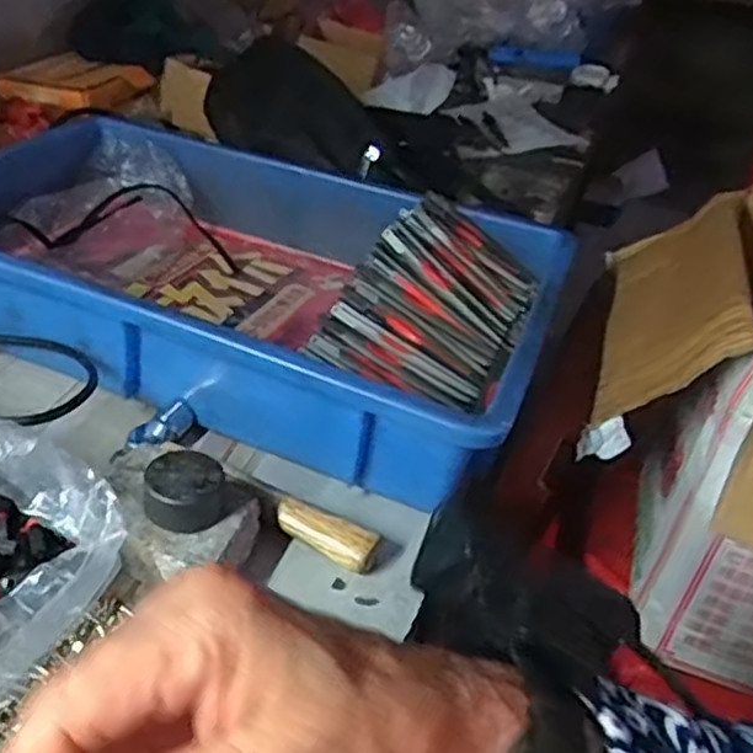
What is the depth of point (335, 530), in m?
0.406
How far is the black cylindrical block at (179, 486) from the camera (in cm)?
38.9
